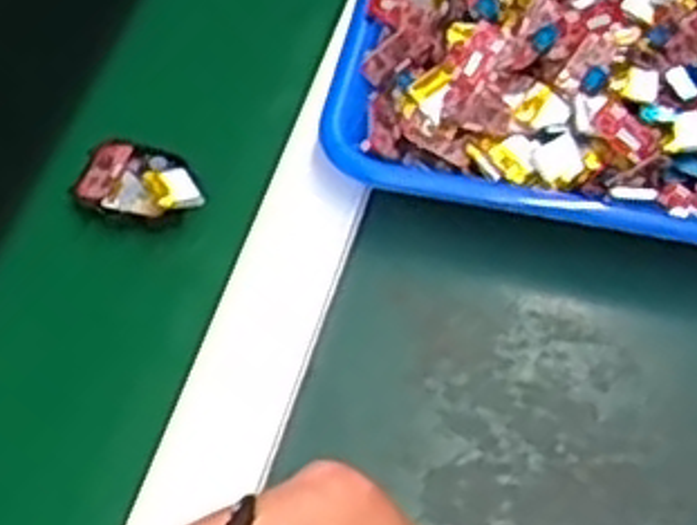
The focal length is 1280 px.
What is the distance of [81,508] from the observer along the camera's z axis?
18.80 inches

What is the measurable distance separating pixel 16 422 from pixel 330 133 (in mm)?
169

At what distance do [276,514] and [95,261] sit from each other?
211 mm

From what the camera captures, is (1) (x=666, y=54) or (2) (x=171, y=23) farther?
(2) (x=171, y=23)

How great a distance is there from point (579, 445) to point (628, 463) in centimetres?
1.9

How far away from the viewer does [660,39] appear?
554mm

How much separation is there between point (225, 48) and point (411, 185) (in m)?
0.15

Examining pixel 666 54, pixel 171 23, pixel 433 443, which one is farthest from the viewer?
pixel 171 23

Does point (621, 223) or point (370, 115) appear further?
point (370, 115)

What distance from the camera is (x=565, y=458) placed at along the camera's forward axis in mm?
477

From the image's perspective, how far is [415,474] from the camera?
472mm

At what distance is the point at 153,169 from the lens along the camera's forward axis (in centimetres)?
54.1

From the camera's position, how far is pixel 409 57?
55.1 cm

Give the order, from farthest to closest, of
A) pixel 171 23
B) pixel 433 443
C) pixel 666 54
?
pixel 171 23, pixel 666 54, pixel 433 443

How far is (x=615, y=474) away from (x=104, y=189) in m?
0.23

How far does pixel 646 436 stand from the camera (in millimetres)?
482

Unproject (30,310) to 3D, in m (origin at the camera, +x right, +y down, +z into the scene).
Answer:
(-0.130, 0.020, 0.532)

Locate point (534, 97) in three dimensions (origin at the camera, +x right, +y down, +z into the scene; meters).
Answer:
(0.077, -0.069, 0.530)

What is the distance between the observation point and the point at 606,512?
0.46 metres

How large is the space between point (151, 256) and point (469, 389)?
5.56 inches

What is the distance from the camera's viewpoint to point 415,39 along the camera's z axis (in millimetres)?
551

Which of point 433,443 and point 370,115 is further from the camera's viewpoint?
point 370,115

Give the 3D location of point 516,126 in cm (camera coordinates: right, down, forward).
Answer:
(7.0, -5.6, 52.8)
